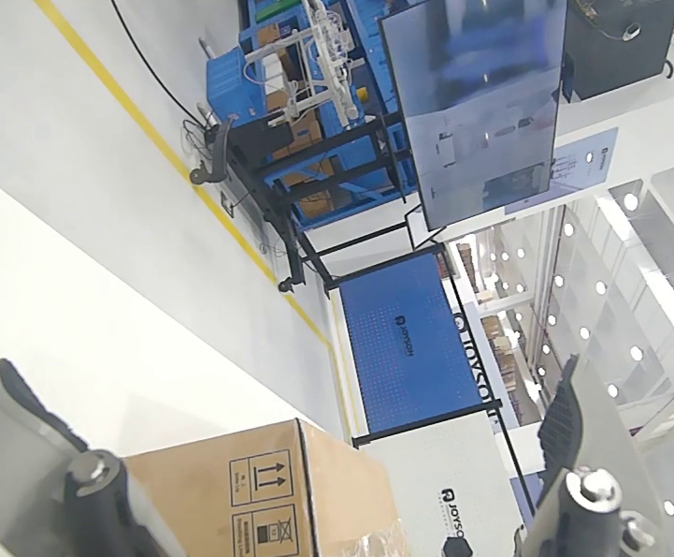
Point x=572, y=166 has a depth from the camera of 3.50 meters.
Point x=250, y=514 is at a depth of 0.28 meters.
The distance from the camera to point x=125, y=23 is 2.16 meters.
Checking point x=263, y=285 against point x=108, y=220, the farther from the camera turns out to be point x=263, y=285.
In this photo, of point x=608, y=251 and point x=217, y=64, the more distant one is point x=608, y=251.
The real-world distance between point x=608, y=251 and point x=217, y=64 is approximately 4.49 meters.
